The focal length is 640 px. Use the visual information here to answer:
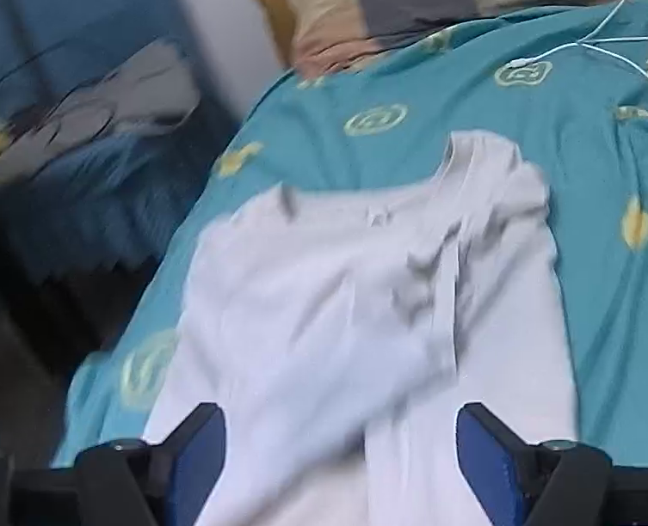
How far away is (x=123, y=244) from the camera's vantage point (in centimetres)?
110.8

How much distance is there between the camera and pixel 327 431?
33.9 cm

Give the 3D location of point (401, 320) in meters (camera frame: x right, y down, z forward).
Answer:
(0.045, 0.033, 0.366)

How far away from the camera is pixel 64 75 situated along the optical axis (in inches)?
50.73

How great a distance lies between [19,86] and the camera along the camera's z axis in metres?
1.254

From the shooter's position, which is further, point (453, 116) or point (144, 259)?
point (144, 259)

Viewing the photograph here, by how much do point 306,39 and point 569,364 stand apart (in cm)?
77.7

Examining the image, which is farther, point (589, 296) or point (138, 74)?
point (138, 74)

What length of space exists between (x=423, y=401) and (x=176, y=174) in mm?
841

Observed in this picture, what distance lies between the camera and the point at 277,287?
1.475ft

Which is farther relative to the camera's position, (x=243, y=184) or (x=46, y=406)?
(x=46, y=406)

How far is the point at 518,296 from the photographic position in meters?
0.385

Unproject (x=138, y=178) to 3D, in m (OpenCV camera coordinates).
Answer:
(-0.311, -0.142, 1.034)

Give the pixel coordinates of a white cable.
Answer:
(626, 40)

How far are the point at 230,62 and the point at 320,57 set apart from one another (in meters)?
0.449

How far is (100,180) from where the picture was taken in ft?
3.334

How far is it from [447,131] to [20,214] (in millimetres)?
787

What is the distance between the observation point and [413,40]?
2.801ft
